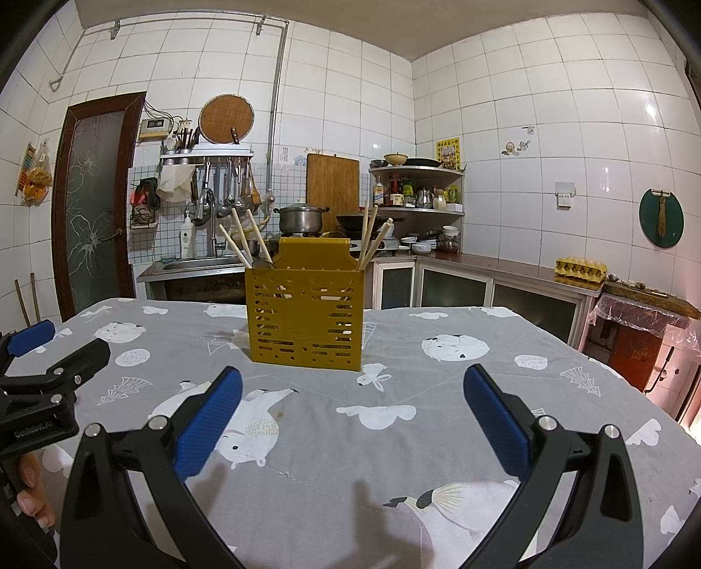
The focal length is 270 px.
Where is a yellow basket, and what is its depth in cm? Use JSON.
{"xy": [302, 305], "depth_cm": 32.8}
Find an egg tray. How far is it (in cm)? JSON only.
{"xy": [575, 267], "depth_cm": 104.0}
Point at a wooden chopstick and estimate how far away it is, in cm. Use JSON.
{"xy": [242, 258], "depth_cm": 31.8}
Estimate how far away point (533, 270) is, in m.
1.241
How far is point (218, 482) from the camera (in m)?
0.148
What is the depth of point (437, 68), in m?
1.793
